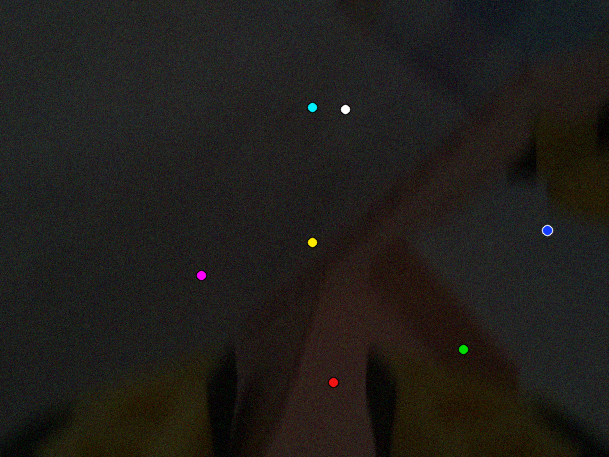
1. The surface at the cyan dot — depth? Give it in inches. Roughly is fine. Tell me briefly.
Roughly 14 in from the viewpoint.
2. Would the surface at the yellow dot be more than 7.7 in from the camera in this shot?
yes
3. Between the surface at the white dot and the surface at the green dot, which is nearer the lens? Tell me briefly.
The surface at the green dot.
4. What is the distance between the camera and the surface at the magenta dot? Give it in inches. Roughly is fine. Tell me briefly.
8 in from the camera.
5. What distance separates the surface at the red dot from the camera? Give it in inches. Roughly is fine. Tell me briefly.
Its depth is about 8 in.
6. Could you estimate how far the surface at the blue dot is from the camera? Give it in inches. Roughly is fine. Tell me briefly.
Close to 16 in.
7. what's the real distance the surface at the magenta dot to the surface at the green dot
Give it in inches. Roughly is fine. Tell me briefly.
About 7 in apart.
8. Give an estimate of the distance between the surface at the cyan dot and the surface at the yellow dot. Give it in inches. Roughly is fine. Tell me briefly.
About 6 in apart.
